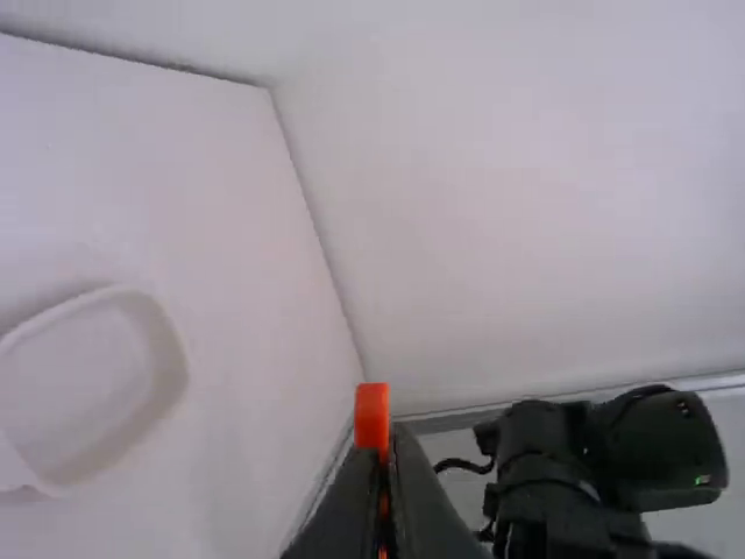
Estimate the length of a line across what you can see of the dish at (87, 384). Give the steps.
True size ≈ 15.8 cm
Opposite edges: (93, 291), (93, 474)
Apparent size = 474 - 291 = 183 px
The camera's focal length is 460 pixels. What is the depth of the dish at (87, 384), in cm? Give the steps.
Distance from the camera = focal length × true size / apparent size = 460 × 15.8 / 183 = 39.7 cm
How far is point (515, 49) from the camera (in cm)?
77.7
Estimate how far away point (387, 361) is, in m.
1.02
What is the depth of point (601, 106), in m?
0.77
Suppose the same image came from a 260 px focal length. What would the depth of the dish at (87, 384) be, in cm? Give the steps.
Distance from the camera = focal length × true size / apparent size = 260 × 15.8 / 183 = 22.4 cm
